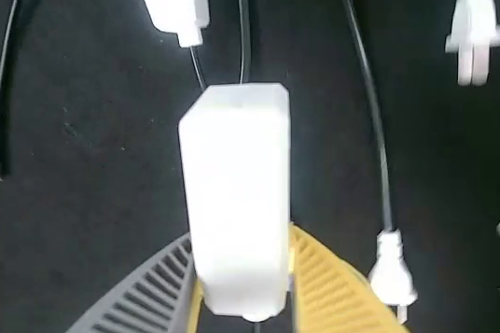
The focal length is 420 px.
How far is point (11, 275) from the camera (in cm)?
25.7
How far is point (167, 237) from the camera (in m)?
0.237
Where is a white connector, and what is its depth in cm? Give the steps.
Location: (476, 33)
Edge pixels: (453, 14), (496, 24)
Span in the image = sqrt((496 - 453)**2 + (24 - 14)**2) = 44 px
Physical span ~ 1.9 cm
Depth = focal length * physical span / span in the image = 420 * 1.9 / 44 = 18.1 cm
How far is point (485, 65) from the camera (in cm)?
17.4
